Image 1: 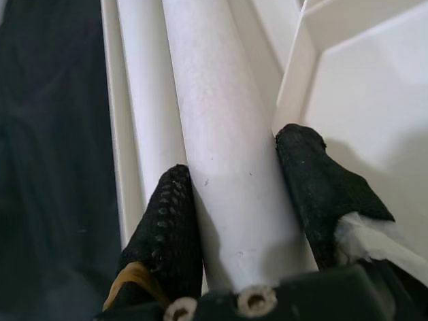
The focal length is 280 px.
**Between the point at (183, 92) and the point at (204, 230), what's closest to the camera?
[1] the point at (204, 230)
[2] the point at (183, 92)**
1

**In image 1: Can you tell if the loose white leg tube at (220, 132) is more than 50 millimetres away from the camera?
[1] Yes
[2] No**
1

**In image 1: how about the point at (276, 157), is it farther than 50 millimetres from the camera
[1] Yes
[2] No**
1

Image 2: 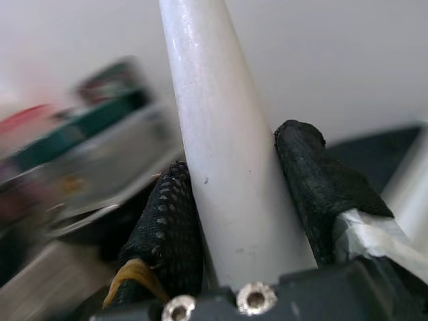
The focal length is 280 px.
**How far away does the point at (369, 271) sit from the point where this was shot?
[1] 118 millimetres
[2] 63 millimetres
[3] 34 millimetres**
2

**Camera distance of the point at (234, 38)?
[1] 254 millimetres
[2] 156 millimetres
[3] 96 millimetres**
3

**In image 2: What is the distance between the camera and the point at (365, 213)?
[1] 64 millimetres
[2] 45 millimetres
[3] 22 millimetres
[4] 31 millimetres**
1

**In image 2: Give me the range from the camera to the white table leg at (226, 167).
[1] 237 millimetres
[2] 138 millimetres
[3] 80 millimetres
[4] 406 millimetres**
3

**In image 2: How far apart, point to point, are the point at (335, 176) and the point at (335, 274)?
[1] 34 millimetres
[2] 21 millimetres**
2

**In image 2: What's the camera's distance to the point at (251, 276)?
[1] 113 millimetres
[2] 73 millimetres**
2

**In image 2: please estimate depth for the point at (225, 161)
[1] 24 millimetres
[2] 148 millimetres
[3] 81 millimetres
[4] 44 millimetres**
3

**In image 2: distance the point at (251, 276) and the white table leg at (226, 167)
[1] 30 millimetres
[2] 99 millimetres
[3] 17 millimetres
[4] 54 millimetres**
1

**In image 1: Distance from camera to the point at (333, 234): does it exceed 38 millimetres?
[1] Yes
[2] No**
1

